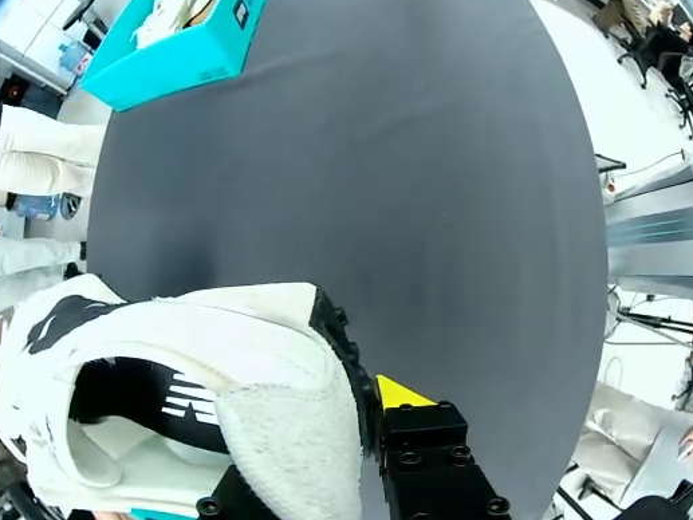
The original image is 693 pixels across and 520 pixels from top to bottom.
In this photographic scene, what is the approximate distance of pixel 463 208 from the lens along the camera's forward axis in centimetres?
36.2

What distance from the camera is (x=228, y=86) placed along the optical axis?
379 millimetres

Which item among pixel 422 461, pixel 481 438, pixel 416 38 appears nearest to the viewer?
pixel 422 461

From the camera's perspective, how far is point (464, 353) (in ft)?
1.163

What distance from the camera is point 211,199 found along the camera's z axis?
0.371 metres

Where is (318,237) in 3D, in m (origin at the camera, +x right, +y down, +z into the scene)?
(-0.036, -0.029, 0.365)

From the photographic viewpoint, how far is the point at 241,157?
1.221ft

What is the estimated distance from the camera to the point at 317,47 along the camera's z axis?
0.378 meters

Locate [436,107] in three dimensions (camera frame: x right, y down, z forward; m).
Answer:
(0.134, -0.231, 0.369)

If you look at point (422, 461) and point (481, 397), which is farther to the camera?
point (481, 397)

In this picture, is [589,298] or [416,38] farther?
[416,38]

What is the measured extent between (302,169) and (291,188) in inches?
1.18

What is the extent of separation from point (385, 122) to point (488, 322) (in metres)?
0.319

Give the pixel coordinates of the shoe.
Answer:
[196, 383]

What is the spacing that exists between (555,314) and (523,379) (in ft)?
0.380

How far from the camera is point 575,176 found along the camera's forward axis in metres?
0.359

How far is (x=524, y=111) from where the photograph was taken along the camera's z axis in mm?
366

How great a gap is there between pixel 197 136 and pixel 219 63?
4.89 inches
